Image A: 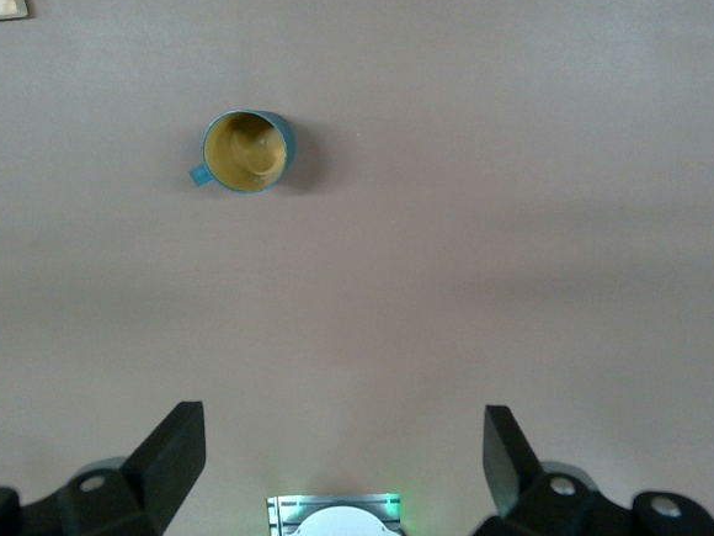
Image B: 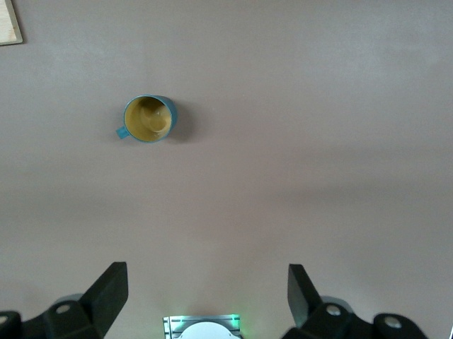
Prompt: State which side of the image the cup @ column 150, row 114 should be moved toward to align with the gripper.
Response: right

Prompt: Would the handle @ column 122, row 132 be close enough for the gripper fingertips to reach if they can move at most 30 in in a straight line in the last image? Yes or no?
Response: yes

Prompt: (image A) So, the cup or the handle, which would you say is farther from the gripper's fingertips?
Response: the cup

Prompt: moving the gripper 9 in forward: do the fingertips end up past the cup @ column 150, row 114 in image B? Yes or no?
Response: no

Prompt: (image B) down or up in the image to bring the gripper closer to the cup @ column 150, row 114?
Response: up

